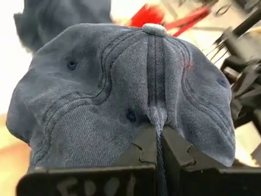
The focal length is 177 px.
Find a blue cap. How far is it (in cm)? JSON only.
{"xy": [130, 82], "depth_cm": 10.9}
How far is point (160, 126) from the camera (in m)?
0.098
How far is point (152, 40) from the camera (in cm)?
11.6
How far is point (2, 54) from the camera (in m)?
0.459
